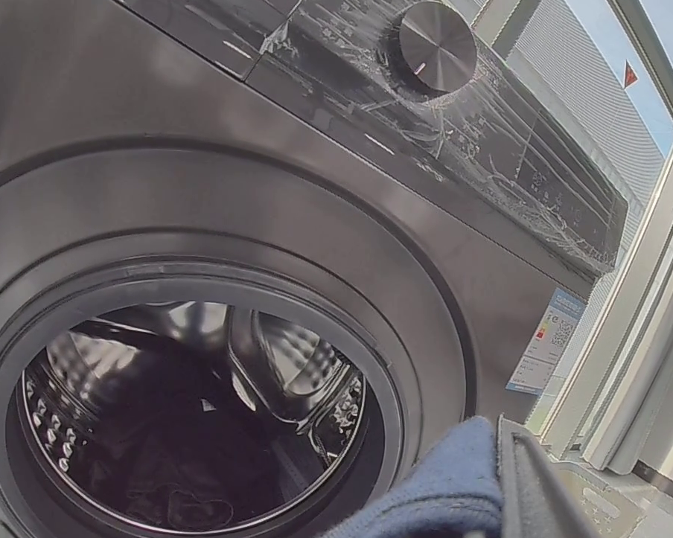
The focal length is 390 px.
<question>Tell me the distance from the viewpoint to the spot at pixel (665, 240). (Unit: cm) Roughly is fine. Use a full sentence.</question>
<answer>The distance between the lens and the spot at pixel (665, 240) is 150 cm.</answer>
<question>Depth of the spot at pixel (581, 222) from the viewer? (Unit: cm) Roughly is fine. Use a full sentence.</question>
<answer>From the viewpoint of this photo, the spot at pixel (581, 222) is 30 cm away.</answer>
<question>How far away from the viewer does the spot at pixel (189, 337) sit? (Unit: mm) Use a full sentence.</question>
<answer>The range from the camera to the spot at pixel (189, 337) is 535 mm.</answer>
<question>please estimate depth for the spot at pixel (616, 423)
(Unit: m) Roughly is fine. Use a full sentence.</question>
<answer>The camera is separated from the spot at pixel (616, 423) by 1.61 m.</answer>
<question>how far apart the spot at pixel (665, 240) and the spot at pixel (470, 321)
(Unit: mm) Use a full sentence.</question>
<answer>The spot at pixel (665, 240) and the spot at pixel (470, 321) sit about 1974 mm from each other.</answer>
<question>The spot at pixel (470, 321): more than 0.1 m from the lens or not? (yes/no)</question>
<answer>Yes.</answer>
